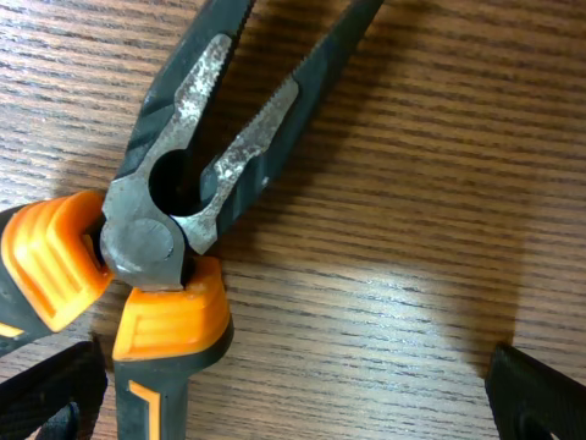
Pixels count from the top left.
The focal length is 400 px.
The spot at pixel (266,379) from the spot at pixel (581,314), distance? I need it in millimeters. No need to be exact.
77 mm
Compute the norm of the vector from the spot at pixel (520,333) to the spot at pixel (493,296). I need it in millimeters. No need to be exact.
14 mm
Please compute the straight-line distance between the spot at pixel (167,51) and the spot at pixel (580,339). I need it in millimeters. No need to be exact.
110 mm
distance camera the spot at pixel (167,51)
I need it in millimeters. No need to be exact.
67 mm
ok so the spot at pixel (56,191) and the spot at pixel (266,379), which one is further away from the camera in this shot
the spot at pixel (266,379)
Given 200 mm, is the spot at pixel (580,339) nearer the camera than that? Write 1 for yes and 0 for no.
1
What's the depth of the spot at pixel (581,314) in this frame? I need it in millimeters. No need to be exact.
90 mm
